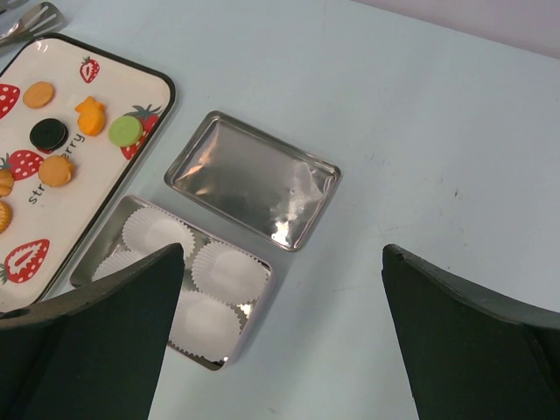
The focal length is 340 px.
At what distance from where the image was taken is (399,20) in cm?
48.3

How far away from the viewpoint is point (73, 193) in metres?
0.431

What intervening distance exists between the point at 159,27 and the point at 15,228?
347 mm

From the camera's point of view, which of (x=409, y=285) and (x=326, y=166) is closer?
(x=409, y=285)

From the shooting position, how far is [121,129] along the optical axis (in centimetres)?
44.9

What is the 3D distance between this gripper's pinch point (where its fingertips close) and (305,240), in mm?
245

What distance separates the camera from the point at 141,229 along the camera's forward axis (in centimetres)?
38.1

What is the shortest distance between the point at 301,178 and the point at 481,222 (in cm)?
21.2

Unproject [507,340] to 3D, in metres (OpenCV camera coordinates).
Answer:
(0.043, 0.025, 0.065)

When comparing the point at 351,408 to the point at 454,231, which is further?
the point at 454,231

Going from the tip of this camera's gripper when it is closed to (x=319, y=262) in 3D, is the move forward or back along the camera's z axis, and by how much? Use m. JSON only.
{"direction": "forward", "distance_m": 0.235}

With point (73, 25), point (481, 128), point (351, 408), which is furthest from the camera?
point (73, 25)

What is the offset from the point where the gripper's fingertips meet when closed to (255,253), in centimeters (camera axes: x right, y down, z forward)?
(-3.2, 3.0, 24.3)

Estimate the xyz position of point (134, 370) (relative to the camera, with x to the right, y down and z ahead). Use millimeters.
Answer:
(-45, 47, 101)

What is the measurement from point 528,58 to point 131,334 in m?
0.560

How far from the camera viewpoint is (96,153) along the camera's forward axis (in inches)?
17.63

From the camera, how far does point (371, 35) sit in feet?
1.568

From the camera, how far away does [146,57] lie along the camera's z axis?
49.7cm

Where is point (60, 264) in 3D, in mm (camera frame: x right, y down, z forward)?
(-264, 62, 401)

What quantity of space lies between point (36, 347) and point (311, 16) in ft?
1.781

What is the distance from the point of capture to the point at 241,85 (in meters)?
0.468

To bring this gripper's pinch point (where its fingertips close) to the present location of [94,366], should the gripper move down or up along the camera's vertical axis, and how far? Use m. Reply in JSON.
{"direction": "down", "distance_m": 0.020}

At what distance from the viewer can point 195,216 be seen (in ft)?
1.353

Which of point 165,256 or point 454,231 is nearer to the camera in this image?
point 165,256

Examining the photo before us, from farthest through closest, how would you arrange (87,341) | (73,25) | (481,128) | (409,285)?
(73,25) → (481,128) → (409,285) → (87,341)

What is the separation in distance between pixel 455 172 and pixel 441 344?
0.360 metres

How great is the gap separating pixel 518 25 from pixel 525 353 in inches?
21.00
